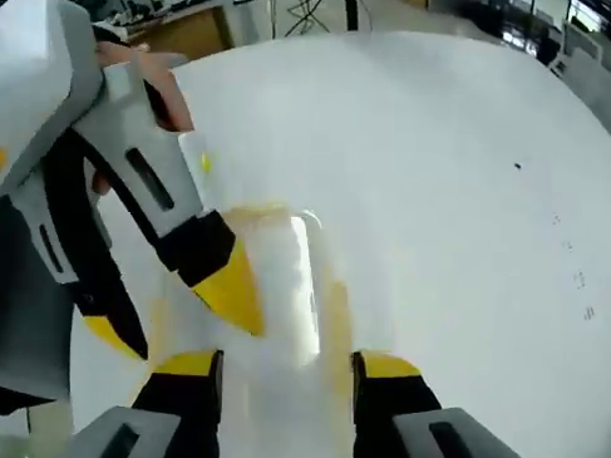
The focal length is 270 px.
Prompt: The point at <244, 177> is how far from the camera, in centimetres? Answer in a sentence.
Response: The camera is separated from the point at <244, 177> by 29.0cm.

Prompt: The point at <222, 201> is how far from the camera, in centimetres? Answer in a sentence.
Response: The camera is separated from the point at <222, 201> by 27.5cm.

Prompt: The point at <254, 324> is how far from the camera, in centimetres? Answer in a sentence.
Response: The camera is separated from the point at <254, 324> by 12.1cm.

Prompt: The point at <133, 80> is how far from the camera, in centimetres? Answer in a sentence.
Response: The camera is separated from the point at <133, 80> by 6.4cm.

